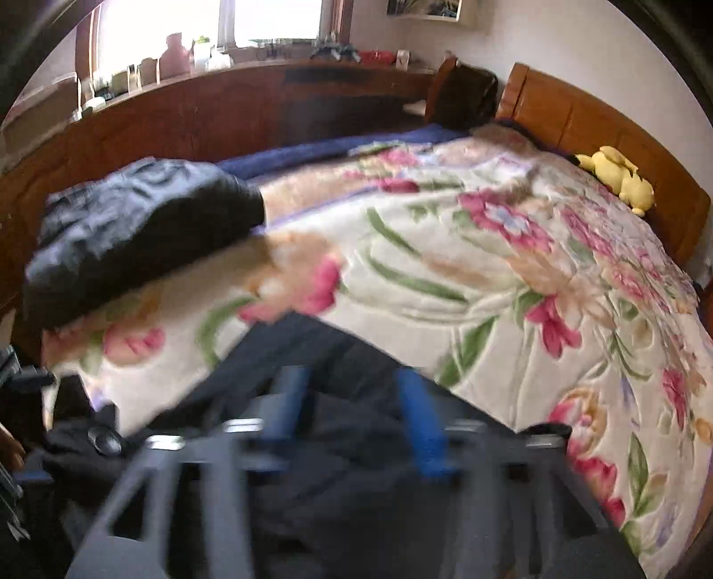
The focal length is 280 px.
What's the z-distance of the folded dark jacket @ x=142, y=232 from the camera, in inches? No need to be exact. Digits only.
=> 9
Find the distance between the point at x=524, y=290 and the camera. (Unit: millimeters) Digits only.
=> 302
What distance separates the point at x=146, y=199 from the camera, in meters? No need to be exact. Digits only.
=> 0.22
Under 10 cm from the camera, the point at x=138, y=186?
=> No
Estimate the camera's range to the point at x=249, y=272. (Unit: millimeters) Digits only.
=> 279
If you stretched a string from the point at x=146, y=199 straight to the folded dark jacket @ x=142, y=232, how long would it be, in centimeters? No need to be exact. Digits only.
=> 4
